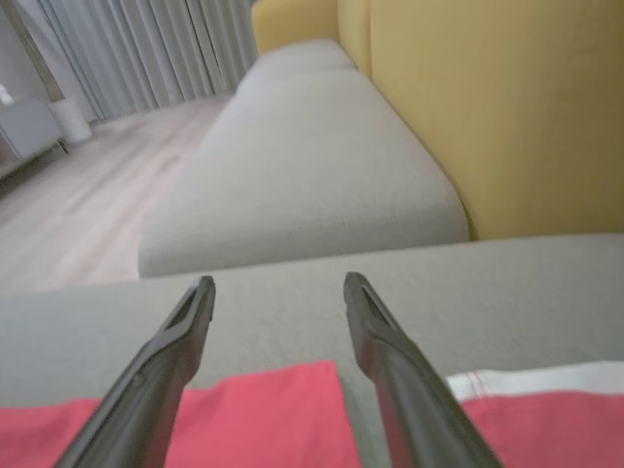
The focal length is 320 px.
Which is the closer of the two, the point at (x=111, y=305) or the point at (x=32, y=287)? Answer in a sentence.
Comparing the point at (x=111, y=305) and the point at (x=32, y=287), the smaller distance from the camera belongs to the point at (x=111, y=305).
From the camera, how far is the point at (x=78, y=184)? Roughly is fine. Answer in a sentence.
The distance from the camera to the point at (x=78, y=184) is 73 in.
How far is the point at (x=357, y=247) from where the picture was taken? Roughly is fine. Answer in a sentence.
The camera is separated from the point at (x=357, y=247) by 19 in.
Tell me the distance from the camera to the point at (x=15, y=106). Roughly is fine. Answer in a sentence.
In this image, the depth of the point at (x=15, y=106) is roughly 80 in.
How far does the camera sit from the point at (x=474, y=270)? Roughly is fine. Answer in a sentence.
The distance from the camera to the point at (x=474, y=270) is 13 in.
